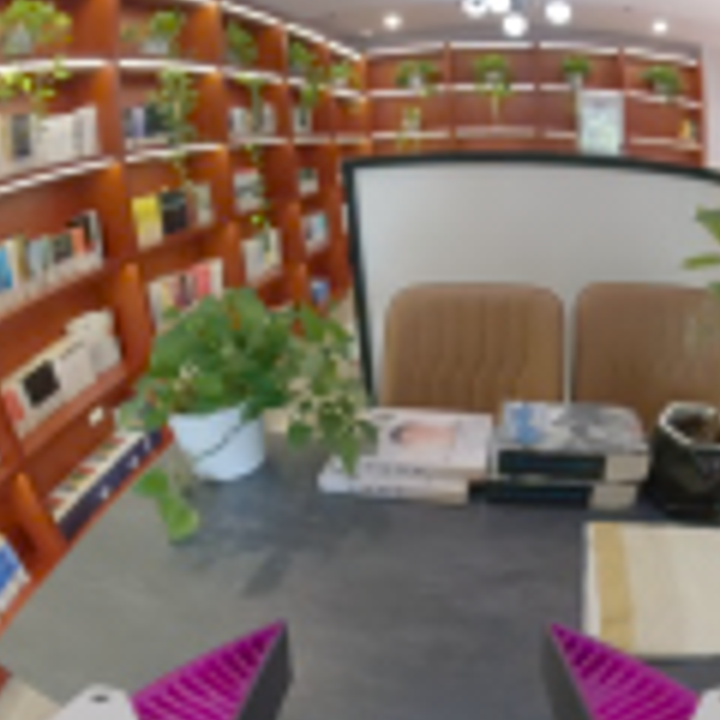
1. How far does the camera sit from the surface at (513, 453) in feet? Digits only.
2.1
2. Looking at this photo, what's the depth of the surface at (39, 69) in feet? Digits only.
4.7
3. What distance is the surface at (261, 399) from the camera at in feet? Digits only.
2.5
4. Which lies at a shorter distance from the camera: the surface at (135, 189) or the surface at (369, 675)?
surface at (369, 675)
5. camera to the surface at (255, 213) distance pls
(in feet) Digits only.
10.3
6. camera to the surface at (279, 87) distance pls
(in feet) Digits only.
10.3
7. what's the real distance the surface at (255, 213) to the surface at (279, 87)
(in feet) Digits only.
3.0
